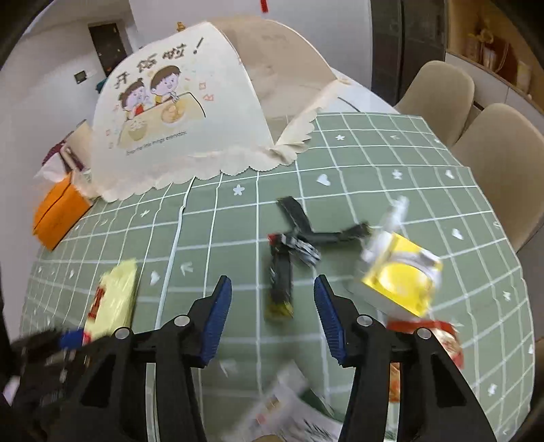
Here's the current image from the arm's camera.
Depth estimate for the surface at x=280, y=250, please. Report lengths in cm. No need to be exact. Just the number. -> 16
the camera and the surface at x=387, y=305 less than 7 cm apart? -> nope
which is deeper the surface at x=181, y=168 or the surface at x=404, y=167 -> surface at x=181, y=168
